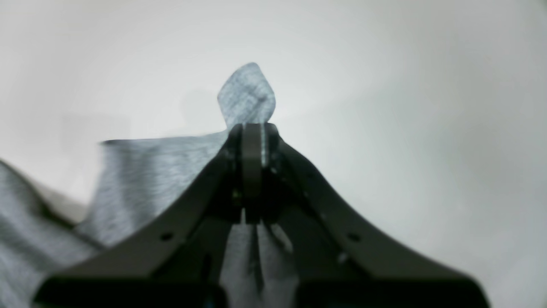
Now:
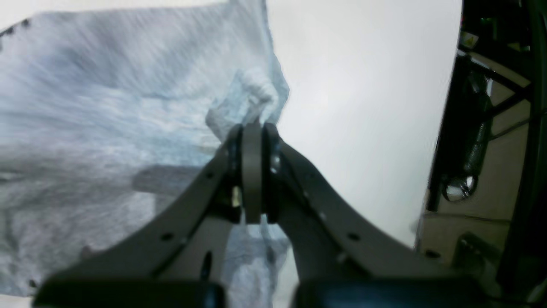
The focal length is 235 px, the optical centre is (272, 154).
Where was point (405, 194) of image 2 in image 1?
out of view
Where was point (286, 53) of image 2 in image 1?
out of view
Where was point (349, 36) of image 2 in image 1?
out of view
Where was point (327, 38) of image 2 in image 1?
out of view
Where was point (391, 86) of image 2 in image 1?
out of view
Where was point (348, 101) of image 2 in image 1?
out of view
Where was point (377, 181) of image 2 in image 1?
out of view
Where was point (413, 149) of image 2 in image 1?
out of view
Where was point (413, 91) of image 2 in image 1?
out of view
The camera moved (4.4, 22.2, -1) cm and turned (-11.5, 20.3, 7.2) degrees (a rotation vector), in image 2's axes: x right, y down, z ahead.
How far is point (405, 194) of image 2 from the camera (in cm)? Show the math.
Match in image 1: out of view, so can't triangulate
Depth by eye ≈ 31.3 cm
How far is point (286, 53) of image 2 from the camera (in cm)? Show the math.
Match in image 1: out of view, so can't triangulate
Depth by eye ≈ 23.5 cm
